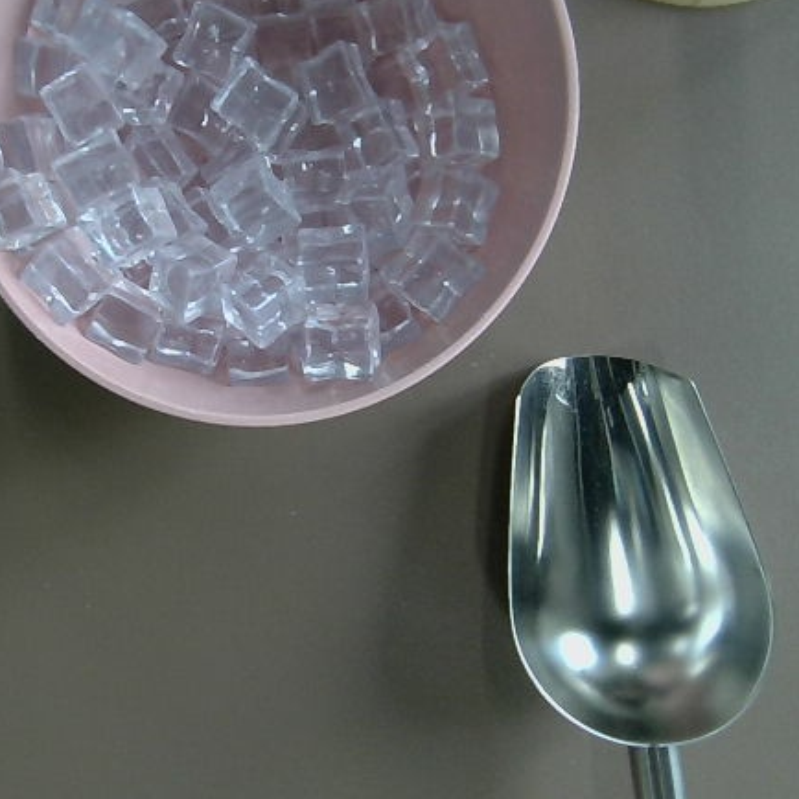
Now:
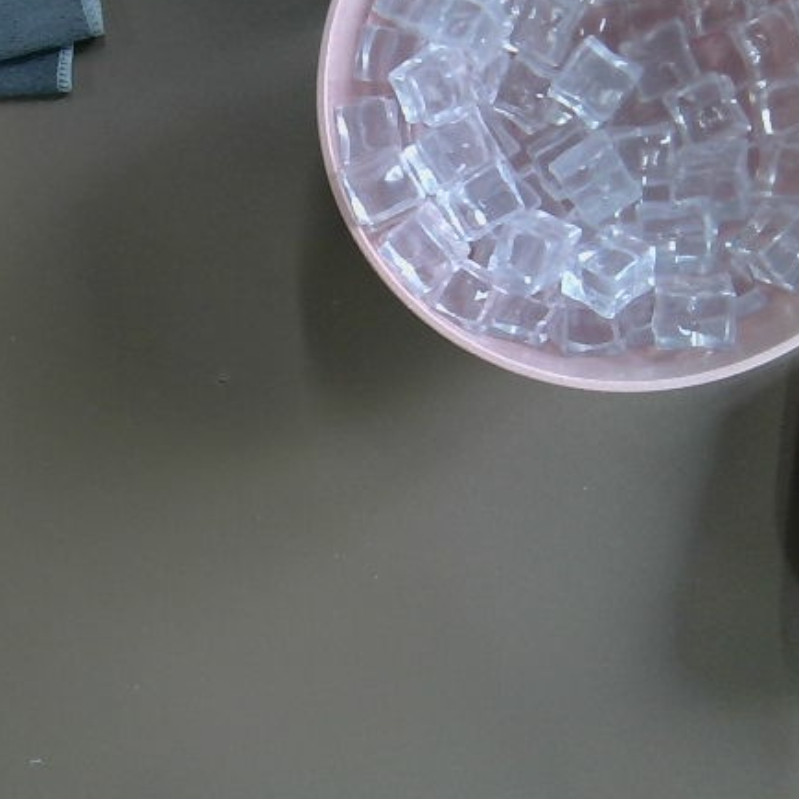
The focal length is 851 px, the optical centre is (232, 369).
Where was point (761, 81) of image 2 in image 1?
[428, 107]
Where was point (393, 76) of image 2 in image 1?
[43, 93]
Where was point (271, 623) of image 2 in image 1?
out of view
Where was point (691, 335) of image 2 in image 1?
[342, 365]
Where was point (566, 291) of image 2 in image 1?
[228, 319]
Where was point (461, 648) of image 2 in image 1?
[173, 676]
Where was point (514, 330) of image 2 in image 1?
[184, 357]
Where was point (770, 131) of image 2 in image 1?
[435, 157]
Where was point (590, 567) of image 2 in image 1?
[298, 591]
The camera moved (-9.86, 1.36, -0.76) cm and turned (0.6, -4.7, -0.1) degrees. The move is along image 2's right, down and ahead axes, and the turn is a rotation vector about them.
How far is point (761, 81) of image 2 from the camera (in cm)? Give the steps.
In image 1: (428, 107)
Lens distortion: small
With the camera's turn undone = (428, 107) rotated by (-0.6, 4.7, 0.1) degrees = (503, 111)
Disparity in x = 503 - 761 = -258 px
Pixels from centre = 503 - 232 = 271 px
Depth = (focal length * move right - pixels from centre * move ahead) / disparity = (851 * (-9.86) - 271 * (-0.76)) / (-258) = (-8390.86 - (-205.96)) / (-258) = -8184.9 / (-258) = 31.7 cm
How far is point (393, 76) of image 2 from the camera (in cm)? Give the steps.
In image 1: (43, 93)
Lens distortion: small
With the camera's turn undone = (43, 93) rotated by (-0.6, 4.7, 0.1) degrees = (116, 106)
Disparity in x = 116 - 393 = -277 px
Pixels from centre = 116 - 232 = -116 px
Depth = (focal length * move right - pixels from centre * move ahead) / disparity = (851 * (-9.86) - (-116) * (-0.76)) / (-277) = (-8390.86 - 88.16) / (-277) = -8479.02 / (-277) = 30.6 cm
